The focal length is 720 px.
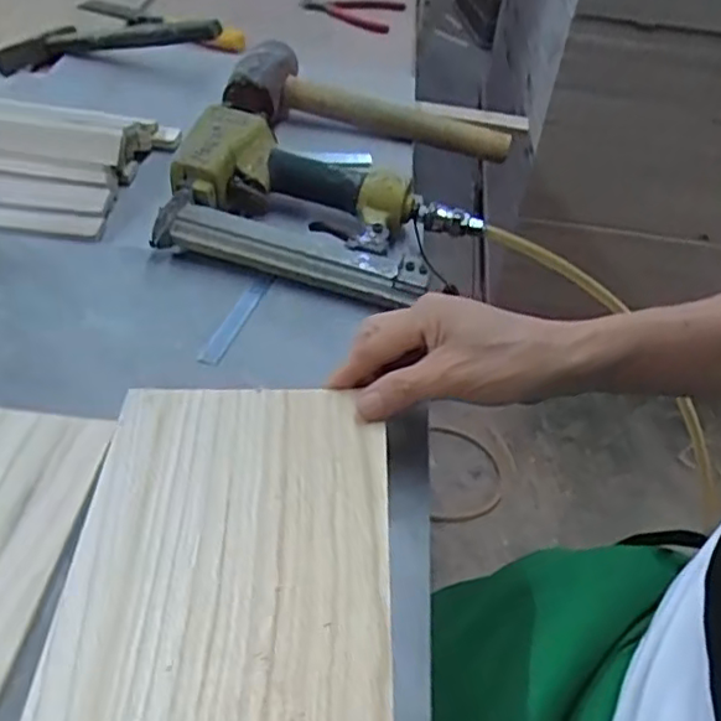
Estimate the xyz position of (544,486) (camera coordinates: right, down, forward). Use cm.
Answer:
(32.6, 22.3, 127.6)

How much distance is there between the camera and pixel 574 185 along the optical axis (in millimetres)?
1185

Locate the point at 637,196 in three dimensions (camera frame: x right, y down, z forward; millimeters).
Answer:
(461, -273, 1198)

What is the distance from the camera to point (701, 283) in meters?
1.254

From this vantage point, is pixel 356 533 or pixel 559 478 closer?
pixel 356 533

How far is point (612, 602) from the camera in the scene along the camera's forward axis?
0.410 m

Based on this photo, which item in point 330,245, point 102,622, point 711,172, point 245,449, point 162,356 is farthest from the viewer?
point 711,172

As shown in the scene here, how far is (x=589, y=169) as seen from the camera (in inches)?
46.03

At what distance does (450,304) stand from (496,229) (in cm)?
21.4

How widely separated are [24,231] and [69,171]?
6.1 cm

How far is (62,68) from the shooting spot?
2.522 ft

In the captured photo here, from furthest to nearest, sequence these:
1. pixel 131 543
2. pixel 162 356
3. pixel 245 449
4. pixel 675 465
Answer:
1. pixel 675 465
2. pixel 162 356
3. pixel 245 449
4. pixel 131 543

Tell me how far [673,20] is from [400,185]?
2.396 ft

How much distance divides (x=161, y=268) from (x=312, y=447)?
22.4cm

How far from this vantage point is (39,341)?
47.8 centimetres

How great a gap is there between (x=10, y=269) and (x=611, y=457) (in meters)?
1.094

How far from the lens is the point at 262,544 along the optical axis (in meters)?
0.352

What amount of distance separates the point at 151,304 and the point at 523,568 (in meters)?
0.311

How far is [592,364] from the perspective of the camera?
38.4cm

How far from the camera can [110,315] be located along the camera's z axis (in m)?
0.502

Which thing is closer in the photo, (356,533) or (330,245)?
(356,533)

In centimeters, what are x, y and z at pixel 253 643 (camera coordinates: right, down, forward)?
(-4.7, 12.4, 31.6)

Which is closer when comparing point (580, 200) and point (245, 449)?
point (245, 449)
